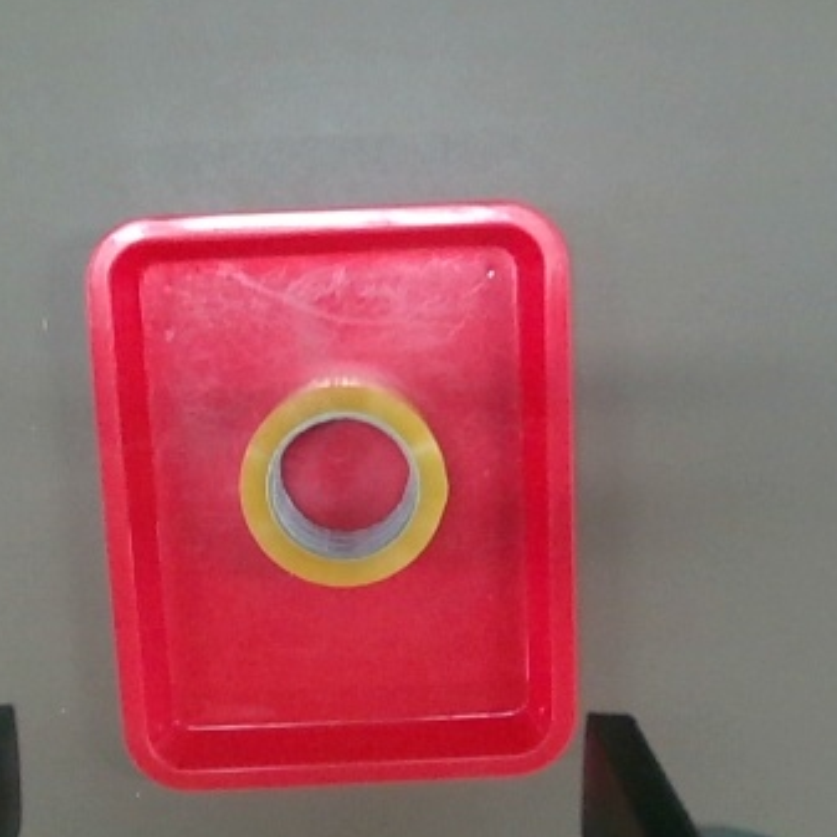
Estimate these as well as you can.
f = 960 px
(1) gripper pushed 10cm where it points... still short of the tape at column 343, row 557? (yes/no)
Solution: yes
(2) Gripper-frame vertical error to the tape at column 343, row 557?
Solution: down 7.4cm
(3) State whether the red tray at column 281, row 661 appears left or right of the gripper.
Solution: left
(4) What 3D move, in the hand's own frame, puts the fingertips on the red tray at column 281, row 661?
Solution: left 4.1cm, down 15.5cm, forward 40.3cm
